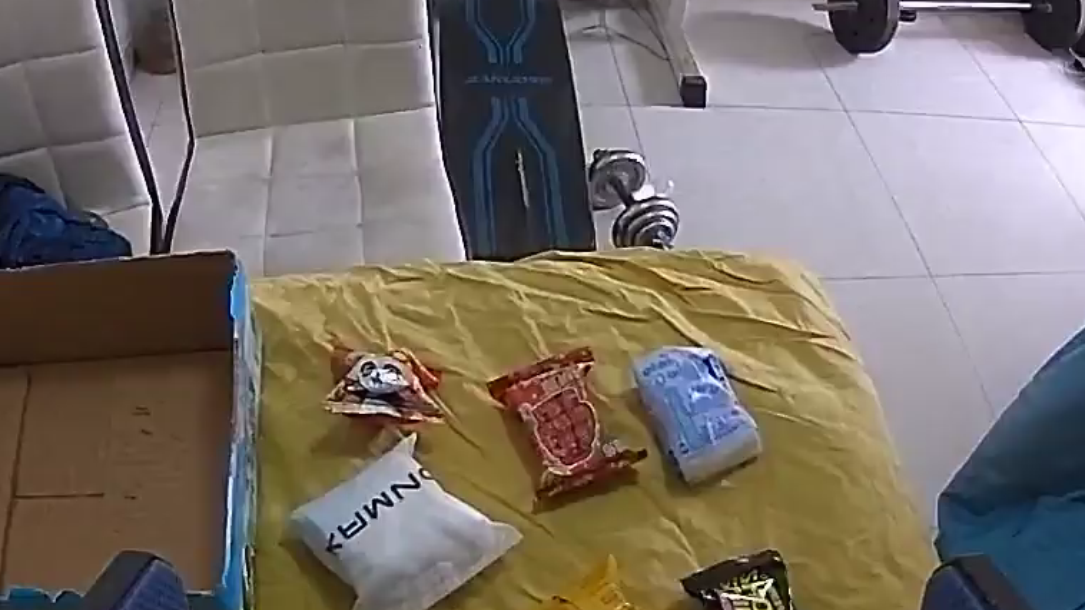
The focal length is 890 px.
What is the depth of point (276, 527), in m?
0.583
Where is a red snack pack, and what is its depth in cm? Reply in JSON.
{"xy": [561, 431], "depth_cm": 62.8}
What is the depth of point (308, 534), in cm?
55.4
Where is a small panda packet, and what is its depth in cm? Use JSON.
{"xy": [385, 384], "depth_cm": 61.4}
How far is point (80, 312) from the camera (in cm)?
60.4
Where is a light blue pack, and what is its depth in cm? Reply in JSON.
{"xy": [693, 410], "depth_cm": 62.0}
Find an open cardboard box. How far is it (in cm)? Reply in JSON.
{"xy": [32, 453], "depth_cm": 58.8}
